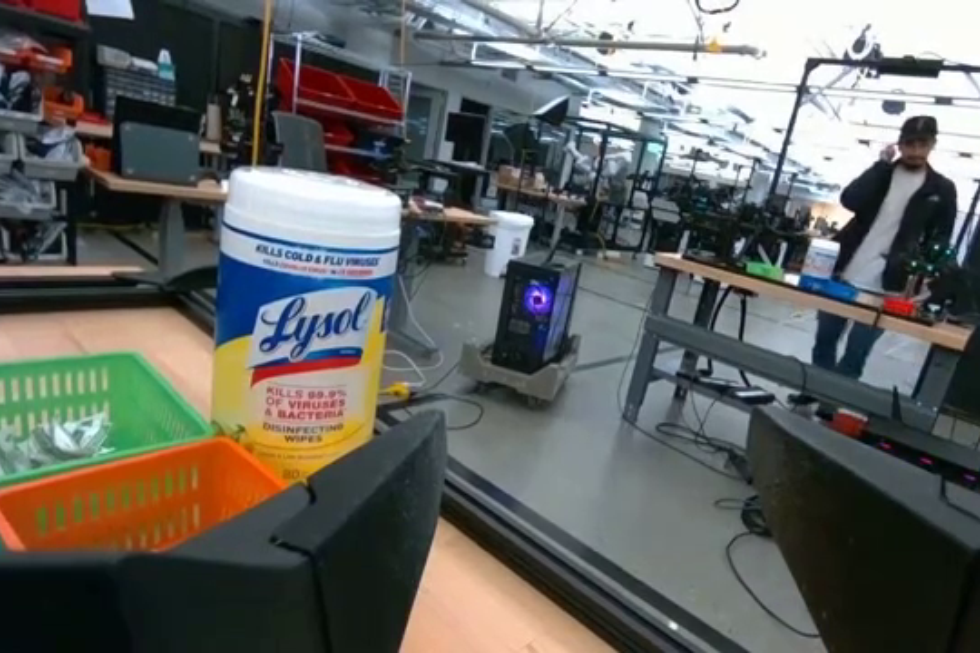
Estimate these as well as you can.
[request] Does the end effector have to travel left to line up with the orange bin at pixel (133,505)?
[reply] Yes
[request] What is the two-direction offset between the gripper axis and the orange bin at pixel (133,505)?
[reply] Move the gripper 22.9 centimeters to the left and 14.3 centimeters down.
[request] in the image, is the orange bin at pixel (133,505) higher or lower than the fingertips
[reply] In the image, the orange bin at pixel (133,505) appears lower than the fingertips.
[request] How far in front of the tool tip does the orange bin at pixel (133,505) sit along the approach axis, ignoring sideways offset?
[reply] 16.5 centimeters from the fingertips.
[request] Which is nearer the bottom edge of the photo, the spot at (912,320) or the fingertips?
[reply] The fingertips are nearer the bottom of the photo than the spot at (912,320).
